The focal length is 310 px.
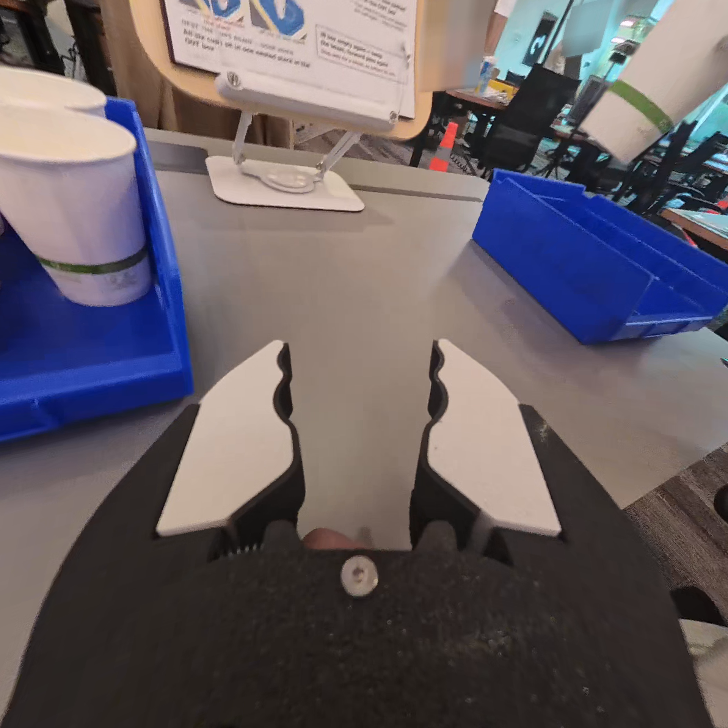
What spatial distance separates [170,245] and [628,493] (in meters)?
0.360

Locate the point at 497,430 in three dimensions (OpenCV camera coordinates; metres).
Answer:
(0.035, 0.018, 0.081)

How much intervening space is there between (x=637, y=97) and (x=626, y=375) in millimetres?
271

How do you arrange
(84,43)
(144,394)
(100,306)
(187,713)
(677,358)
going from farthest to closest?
(84,43), (677,358), (100,306), (144,394), (187,713)

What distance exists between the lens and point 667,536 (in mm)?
1057

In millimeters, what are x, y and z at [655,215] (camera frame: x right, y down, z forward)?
(2140, -1090, 2243)

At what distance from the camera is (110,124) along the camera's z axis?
0.693 feet

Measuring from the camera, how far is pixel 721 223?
136.1cm

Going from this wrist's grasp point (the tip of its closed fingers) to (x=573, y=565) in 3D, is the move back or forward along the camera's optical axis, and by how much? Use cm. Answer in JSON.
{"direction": "back", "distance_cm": 9.0}

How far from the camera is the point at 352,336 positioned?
292 millimetres

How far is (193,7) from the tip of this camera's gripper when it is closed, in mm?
386

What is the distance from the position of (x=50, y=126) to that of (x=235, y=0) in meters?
0.245

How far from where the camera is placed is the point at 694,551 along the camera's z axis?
104.4cm

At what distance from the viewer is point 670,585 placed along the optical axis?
0.940 metres

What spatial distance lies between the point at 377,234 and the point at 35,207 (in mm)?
362

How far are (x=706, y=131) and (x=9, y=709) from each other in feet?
23.646

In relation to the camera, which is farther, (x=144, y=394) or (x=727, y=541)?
(x=727, y=541)

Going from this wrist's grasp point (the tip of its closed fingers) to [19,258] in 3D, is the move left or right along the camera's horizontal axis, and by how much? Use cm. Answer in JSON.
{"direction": "left", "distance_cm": 28.8}

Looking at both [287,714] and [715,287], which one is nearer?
[287,714]

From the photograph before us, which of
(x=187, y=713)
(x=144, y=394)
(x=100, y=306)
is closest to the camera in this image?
(x=187, y=713)

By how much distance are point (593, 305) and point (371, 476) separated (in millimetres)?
335

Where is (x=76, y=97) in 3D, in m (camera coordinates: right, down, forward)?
(-0.216, -0.200, 0.229)

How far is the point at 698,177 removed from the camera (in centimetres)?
397.0

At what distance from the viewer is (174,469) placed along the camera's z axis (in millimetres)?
71

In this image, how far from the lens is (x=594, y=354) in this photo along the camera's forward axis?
370 millimetres

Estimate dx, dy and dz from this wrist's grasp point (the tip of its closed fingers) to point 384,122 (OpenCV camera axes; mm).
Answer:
(27, -296, 242)
